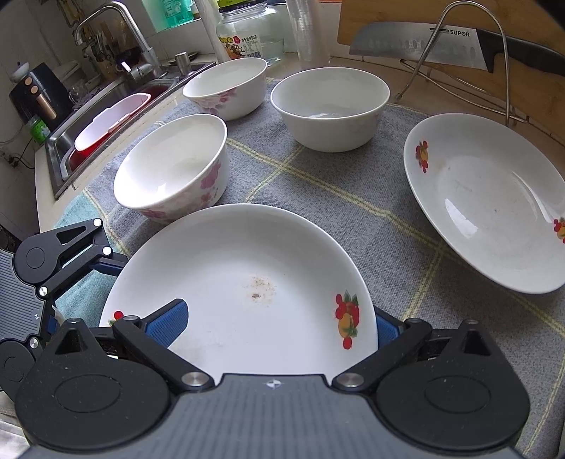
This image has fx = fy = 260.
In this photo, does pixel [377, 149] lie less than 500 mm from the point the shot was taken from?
Yes.
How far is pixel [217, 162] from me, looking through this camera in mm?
184 mm.
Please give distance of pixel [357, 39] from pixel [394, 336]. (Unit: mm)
336 mm.
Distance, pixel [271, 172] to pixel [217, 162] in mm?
65 mm.
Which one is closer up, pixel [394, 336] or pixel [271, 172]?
Pixel [394, 336].
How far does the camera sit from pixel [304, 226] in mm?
145 mm.
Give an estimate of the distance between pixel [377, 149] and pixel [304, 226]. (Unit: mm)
134 mm.
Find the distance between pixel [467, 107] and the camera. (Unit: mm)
232 mm.
